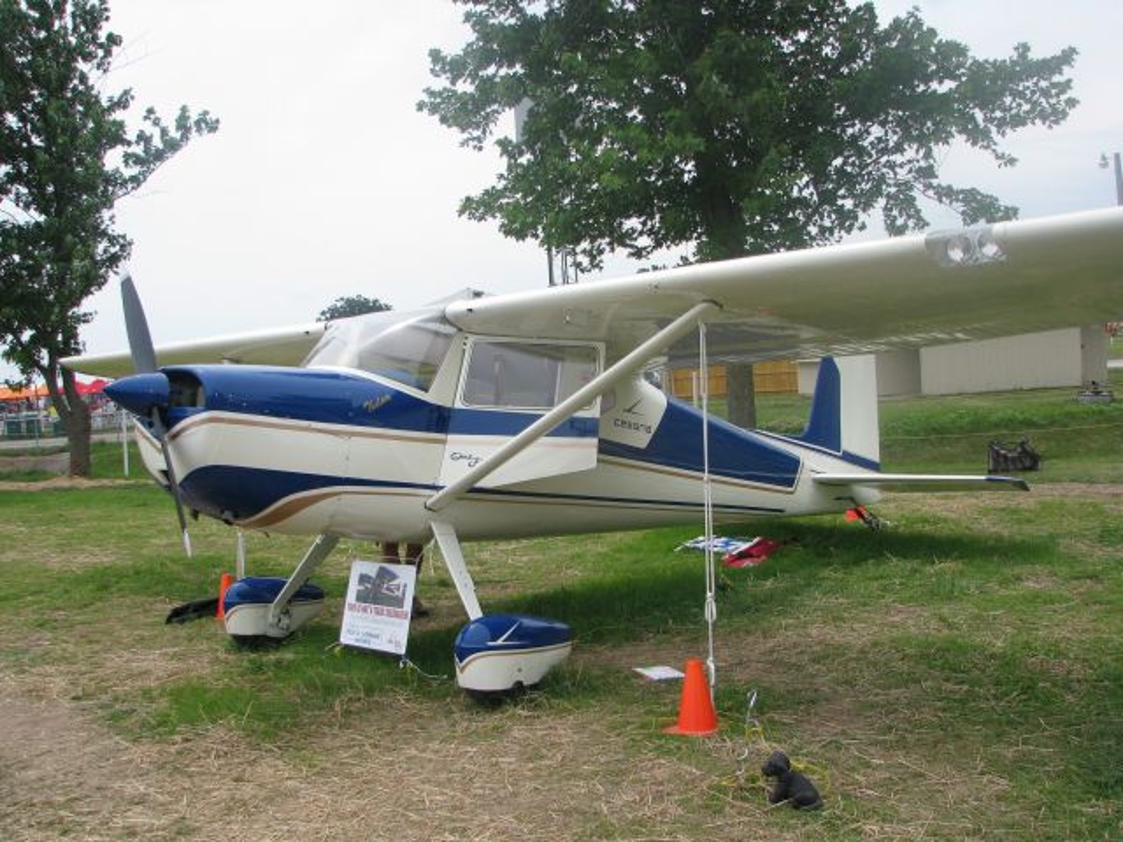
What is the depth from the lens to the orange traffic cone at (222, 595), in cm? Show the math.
Edges: (229, 573), (216, 618)
Actual size across the view ≈ 38.3 cm
Size in the image = √((229 − 216)² + (618 − 573)²) = 47 px
Focal length ≈ 940 px
Depth = focal length × actual size / size in the image = 940 × 38.3 / 47 = 766.0 cm
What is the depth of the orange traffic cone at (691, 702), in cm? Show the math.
Edges: (699, 658), (680, 735)
Actual size across the view ≈ 38.3 cm
Size in the image = √((699 − 680)² + (735 − 658)²) = 79 px
Depth = focal length × actual size / size in the image = 940 × 38.3 / 79 = 455.7 cm
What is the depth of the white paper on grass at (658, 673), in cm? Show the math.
Edges: (635, 672), (683, 672)
Actual size across the view ≈ 28.6 cm
Size in the image = 683 − 635 = 48 px
Depth = focal length × actual size / size in the image = 940 × 28.6 / 48 = 560.1 cm
